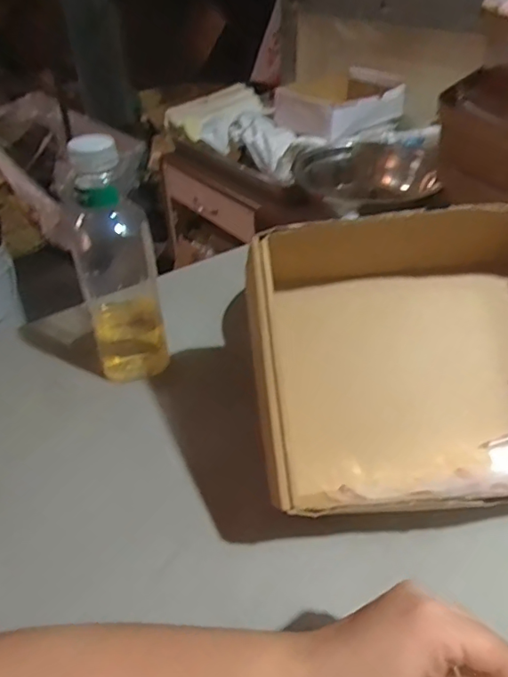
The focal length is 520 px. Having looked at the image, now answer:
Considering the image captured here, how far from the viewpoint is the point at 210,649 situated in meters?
0.29

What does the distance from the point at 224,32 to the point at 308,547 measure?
1928mm

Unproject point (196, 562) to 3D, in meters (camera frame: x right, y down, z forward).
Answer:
(-0.046, 0.178, 0.412)

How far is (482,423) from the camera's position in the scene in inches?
18.37

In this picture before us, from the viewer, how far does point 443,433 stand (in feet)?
1.54

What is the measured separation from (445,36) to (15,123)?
1.78 metres

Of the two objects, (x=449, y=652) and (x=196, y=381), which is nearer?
(x=449, y=652)

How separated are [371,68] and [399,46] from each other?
7.4cm

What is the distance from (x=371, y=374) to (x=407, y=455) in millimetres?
80

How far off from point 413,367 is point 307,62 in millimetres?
1048

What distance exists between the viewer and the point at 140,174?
2.01 m

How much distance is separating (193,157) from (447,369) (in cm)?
88.0

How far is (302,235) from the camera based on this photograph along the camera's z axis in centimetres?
40.6

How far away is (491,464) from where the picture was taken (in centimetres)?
45.5

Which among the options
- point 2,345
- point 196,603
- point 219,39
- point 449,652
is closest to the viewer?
point 449,652

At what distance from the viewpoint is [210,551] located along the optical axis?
41.8 cm

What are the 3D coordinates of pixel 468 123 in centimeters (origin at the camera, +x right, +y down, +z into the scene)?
(26.5, -26.6, 65.5)

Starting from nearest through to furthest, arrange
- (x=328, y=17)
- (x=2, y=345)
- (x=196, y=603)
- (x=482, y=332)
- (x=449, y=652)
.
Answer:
(x=449, y=652)
(x=196, y=603)
(x=482, y=332)
(x=2, y=345)
(x=328, y=17)

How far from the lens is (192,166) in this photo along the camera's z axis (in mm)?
1203

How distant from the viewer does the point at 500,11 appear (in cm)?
59.1

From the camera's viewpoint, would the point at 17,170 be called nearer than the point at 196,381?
No

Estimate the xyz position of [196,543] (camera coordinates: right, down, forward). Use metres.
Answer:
(-0.047, 0.166, 0.421)

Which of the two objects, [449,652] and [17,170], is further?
[17,170]
